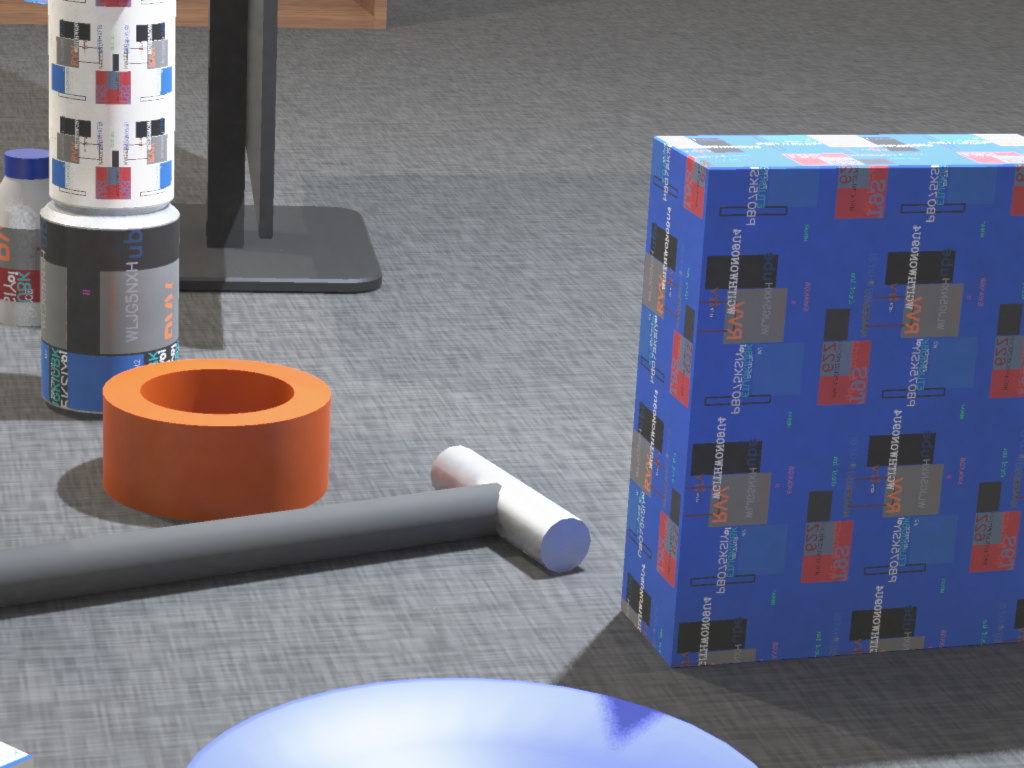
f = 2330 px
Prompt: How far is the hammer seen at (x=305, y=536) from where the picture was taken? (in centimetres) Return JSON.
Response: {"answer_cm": 104.9}

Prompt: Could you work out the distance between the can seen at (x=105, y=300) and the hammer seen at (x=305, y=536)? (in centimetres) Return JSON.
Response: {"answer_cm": 24.5}

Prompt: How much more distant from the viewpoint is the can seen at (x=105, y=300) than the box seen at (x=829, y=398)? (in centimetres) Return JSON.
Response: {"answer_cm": 27.5}

